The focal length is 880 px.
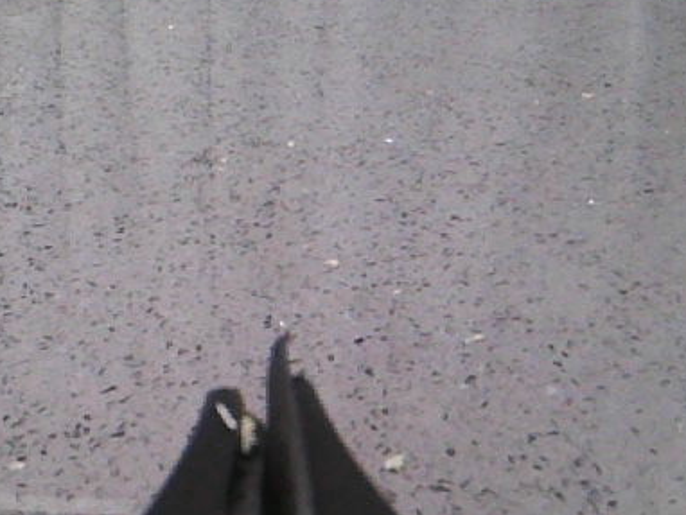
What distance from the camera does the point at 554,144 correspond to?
31.6 centimetres

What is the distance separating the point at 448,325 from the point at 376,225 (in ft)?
0.156

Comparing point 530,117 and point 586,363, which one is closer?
point 586,363

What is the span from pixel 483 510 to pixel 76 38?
0.279m

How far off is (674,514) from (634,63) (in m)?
0.238

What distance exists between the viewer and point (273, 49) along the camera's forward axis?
1.229 feet

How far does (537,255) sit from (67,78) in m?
0.196

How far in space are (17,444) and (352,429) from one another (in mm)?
73

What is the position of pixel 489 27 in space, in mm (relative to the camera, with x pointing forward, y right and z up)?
(406, 66, 104)

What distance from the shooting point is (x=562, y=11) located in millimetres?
428

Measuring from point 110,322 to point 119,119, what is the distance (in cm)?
11.6

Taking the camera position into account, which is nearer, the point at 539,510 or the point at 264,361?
the point at 539,510

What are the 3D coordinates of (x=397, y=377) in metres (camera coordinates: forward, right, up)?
(0.213, 0.013, -0.028)

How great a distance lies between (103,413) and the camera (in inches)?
7.74

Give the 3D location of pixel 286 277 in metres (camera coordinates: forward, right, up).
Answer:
(0.243, -0.016, -0.005)

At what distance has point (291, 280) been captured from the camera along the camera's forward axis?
241 millimetres

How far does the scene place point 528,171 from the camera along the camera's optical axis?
0.299 metres

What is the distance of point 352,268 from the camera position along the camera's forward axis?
9.75 inches

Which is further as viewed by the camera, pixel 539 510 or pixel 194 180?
pixel 194 180

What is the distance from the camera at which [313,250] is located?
0.833ft

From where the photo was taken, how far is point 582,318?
0.776ft

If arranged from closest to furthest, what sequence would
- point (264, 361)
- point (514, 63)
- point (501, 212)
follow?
point (264, 361), point (501, 212), point (514, 63)

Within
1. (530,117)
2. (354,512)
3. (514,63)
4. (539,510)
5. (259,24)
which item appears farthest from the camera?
(259,24)
